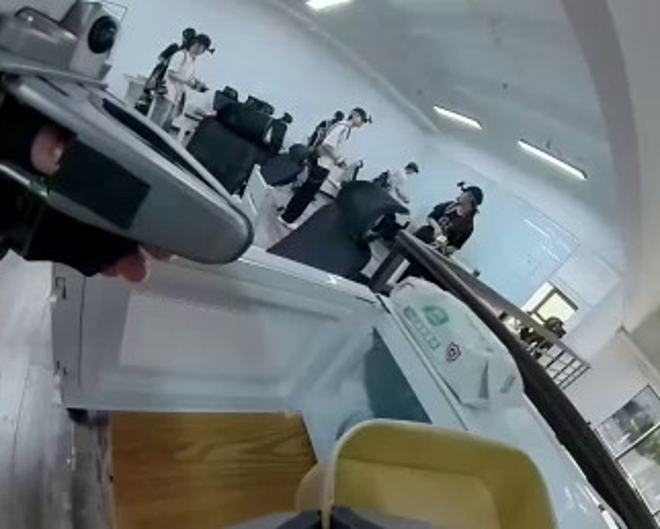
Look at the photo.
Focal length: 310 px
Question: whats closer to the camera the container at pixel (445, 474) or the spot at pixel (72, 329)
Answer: The container at pixel (445, 474)

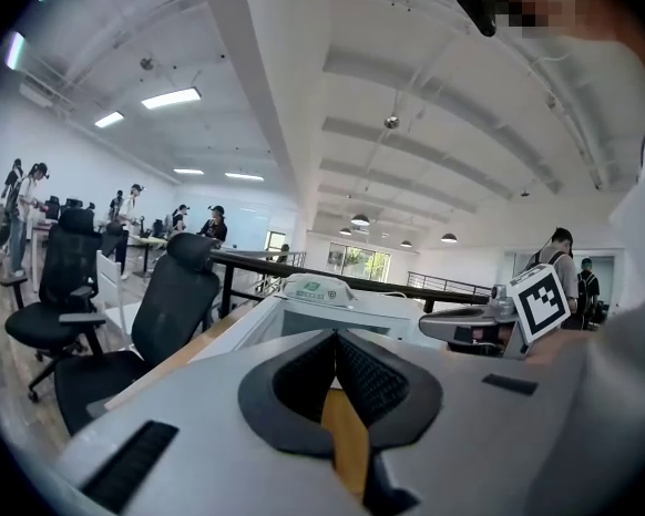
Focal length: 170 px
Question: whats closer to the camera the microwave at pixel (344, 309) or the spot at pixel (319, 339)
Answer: The spot at pixel (319, 339)

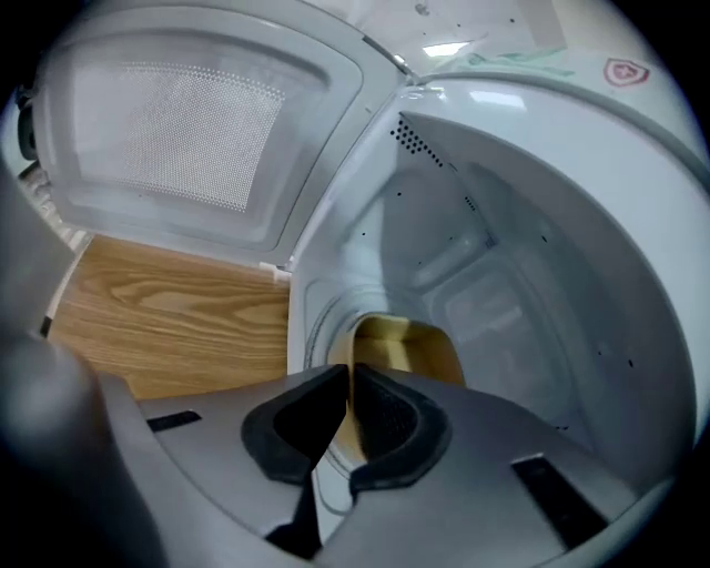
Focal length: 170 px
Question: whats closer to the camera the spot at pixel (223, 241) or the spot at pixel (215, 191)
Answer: The spot at pixel (215, 191)

